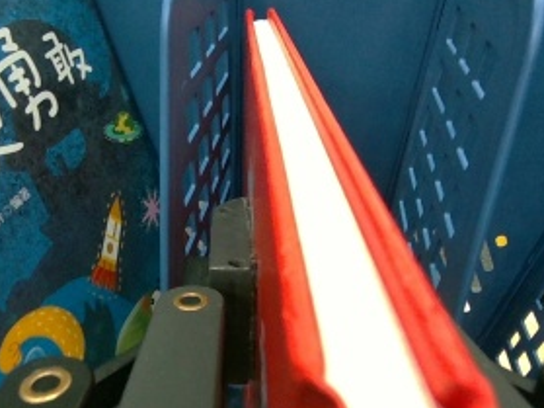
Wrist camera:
Prompt: Would you say the point at column 164, row 194 or the point at column 377, row 8 is farther from the camera?
Response: The point at column 377, row 8

Prompt: Can you tell how far the point at column 435, row 178 is from the camera?
Response: Around 15.1 cm

Prompt: How far are the point at column 449, row 207 and the point at column 100, row 133 from each other?
Response: Around 14.1 cm

Prompt: Distance, the point at column 377, row 8 to the point at column 435, row 178?
Response: Around 7.2 cm

Prompt: At what distance from the camera does the point at column 449, row 207 appear?
Response: Around 13.4 cm

Prompt: Can you tell how far the point at column 100, row 133 is from the camera?
Response: Around 18.0 cm

Prompt: What's the range from the camera to the point at column 102, row 270?
Response: Around 17.8 cm

Prompt: How far does the point at column 242, row 123 lie from the point of view of this shot?
Response: Around 20.0 cm

